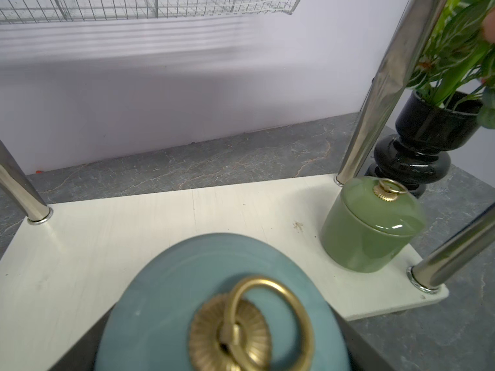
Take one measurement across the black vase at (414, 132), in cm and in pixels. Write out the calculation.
Physical size ~ 9.7 cm
Edges: (396, 119), (448, 155)
Size in pixels = sqrt((448 - 396)**2 + (155 - 119)**2) = 63 px
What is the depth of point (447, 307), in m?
0.289
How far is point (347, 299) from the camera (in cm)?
23.1
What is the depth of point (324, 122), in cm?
64.4
